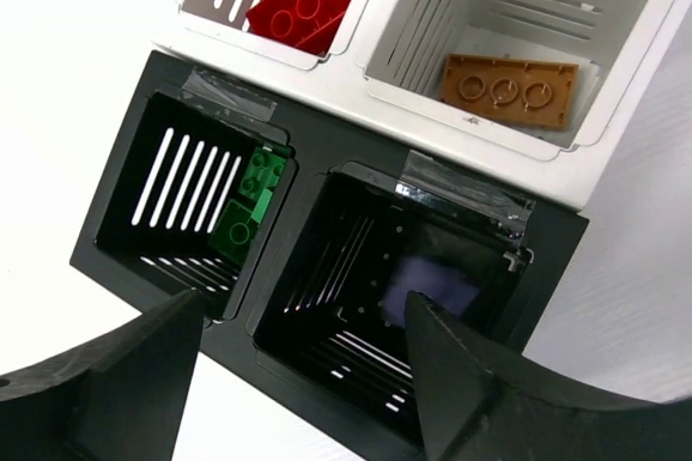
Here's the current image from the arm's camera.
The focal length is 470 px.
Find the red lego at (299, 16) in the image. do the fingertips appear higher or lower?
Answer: lower
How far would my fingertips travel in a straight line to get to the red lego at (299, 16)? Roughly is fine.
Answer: 147 mm
